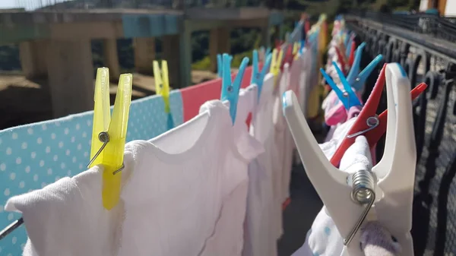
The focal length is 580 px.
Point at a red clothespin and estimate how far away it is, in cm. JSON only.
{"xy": [370, 119], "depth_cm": 36.3}
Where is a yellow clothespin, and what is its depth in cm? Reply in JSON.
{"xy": [110, 133], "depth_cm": 30.7}
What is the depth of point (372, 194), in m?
0.294
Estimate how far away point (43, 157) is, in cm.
37.3
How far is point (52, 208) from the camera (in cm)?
27.9
